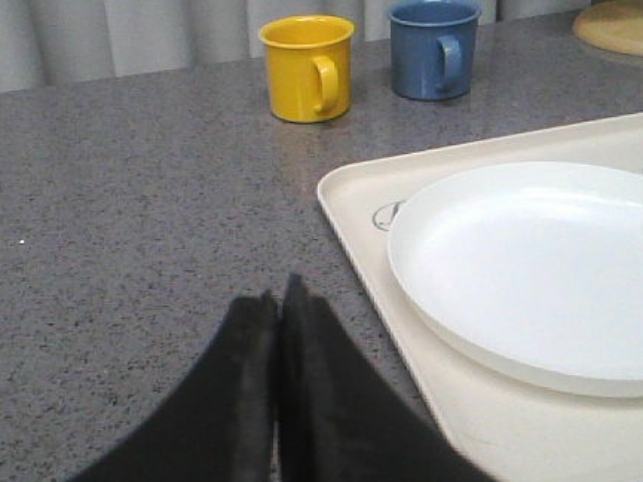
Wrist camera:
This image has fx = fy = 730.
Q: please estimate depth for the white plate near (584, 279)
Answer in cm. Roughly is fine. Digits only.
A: 39
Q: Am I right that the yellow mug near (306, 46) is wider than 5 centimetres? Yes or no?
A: Yes
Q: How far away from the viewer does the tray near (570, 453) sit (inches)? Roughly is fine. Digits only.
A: 12
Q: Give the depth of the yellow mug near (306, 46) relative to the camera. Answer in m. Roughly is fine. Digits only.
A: 0.56
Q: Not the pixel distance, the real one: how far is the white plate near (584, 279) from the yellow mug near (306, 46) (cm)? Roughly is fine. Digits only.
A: 27
